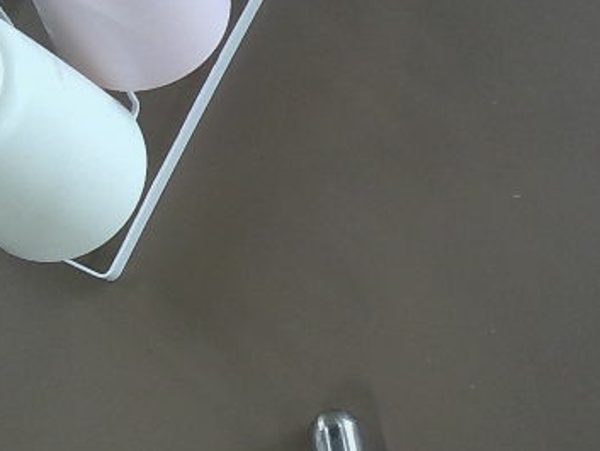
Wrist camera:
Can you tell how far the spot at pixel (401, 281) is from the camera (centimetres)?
Roughly 38cm

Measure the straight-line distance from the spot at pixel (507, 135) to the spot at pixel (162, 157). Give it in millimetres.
Roughly 174mm

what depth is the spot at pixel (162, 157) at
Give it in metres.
Roughly 0.40m

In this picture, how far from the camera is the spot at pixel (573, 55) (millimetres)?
Roughly 400mm

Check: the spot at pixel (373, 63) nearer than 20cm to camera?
No

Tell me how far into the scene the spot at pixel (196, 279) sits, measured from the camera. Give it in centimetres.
Roughly 39cm

